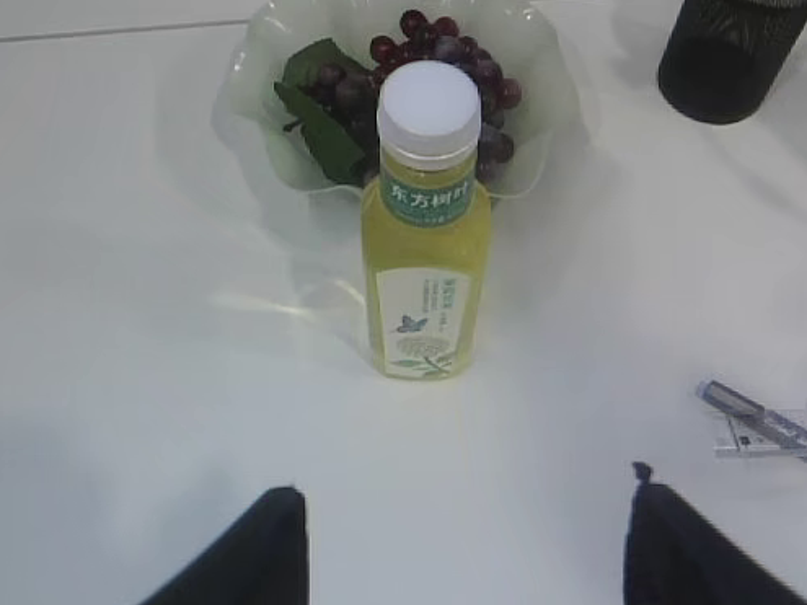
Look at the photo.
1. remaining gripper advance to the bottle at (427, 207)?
231 millimetres
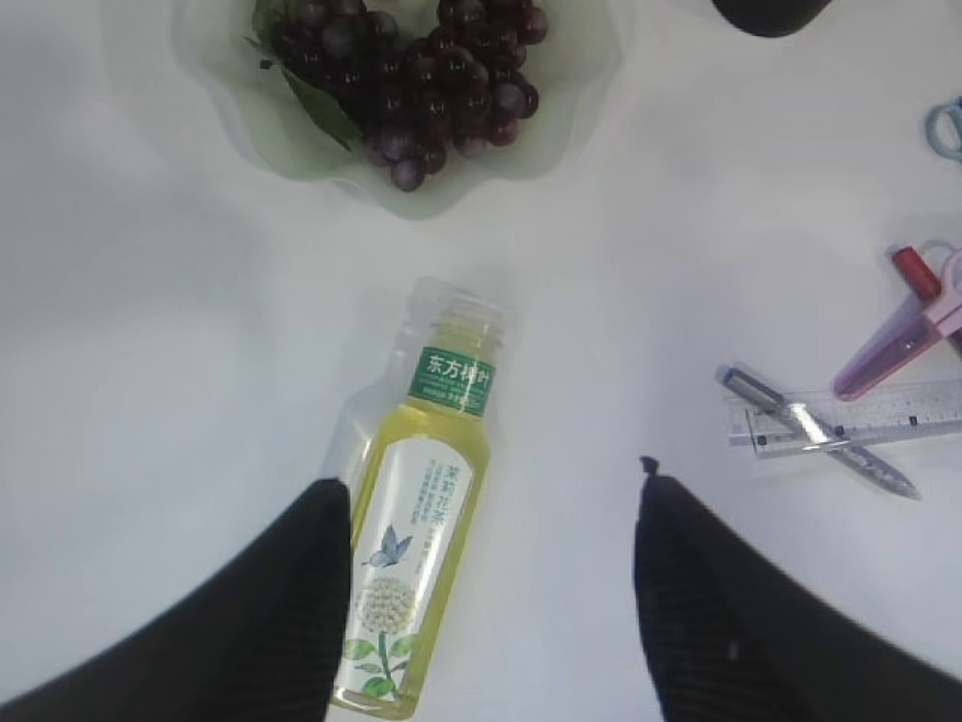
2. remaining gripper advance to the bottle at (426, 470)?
204 millimetres
